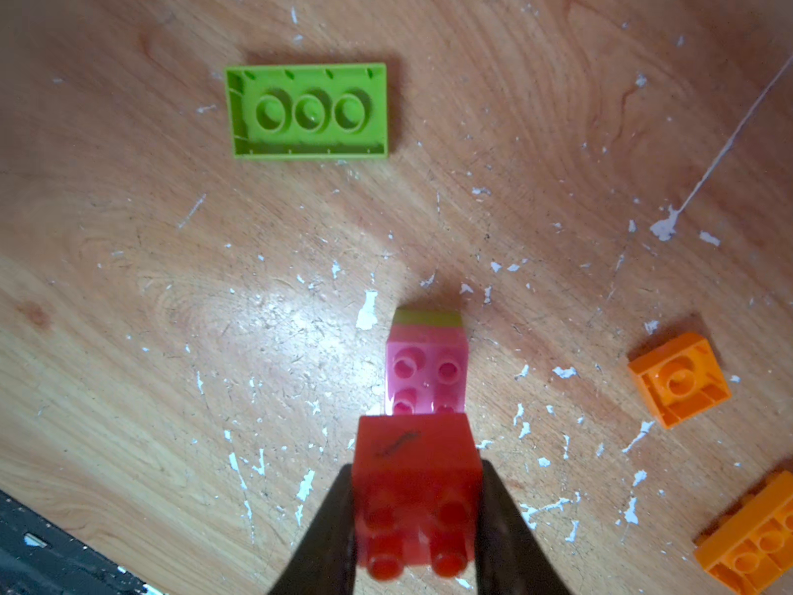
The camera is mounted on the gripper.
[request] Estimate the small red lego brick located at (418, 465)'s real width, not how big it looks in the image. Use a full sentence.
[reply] The estimated width of the small red lego brick located at (418, 465) is 3.0 centimeters.
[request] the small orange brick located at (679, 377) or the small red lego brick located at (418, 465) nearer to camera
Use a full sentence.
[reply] For the small orange brick located at (679, 377) versus the small red lego brick located at (418, 465), closer to the camera is the small red lego brick.
